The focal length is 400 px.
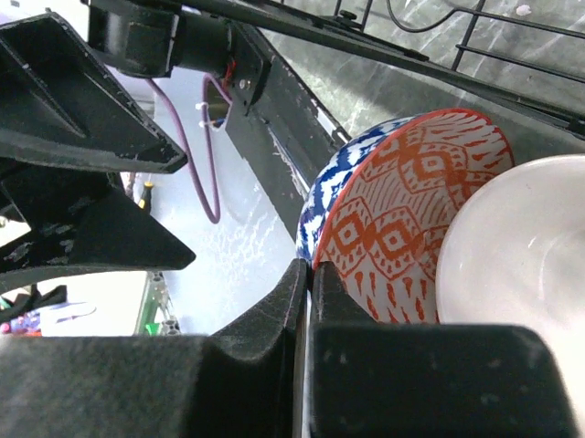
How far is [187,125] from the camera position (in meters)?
0.635

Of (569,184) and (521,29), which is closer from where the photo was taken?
(569,184)

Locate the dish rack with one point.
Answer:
(448, 78)

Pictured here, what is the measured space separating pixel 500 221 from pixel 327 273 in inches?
3.67

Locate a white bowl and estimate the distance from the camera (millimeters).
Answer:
(576,301), 178 millimeters

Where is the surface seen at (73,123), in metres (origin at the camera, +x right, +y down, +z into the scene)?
(-0.083, -0.036, 0.159)

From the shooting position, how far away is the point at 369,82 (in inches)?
11.93

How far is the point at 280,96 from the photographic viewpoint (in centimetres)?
41.0

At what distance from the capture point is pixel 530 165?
14.2 cm

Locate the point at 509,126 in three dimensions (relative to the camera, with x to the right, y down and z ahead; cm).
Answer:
(12.2, -5.2, 21.1)

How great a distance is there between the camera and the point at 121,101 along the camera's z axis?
0.170 m

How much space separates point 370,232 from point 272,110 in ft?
0.931

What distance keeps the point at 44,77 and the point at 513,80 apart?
0.226 meters

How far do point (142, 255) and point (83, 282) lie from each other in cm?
277.5

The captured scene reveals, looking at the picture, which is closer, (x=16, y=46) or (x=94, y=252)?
(x=16, y=46)

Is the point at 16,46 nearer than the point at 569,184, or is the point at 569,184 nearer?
the point at 569,184

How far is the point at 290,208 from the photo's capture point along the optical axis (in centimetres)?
39.7

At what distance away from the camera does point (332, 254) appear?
15.7 centimetres

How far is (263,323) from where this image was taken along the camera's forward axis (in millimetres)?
85
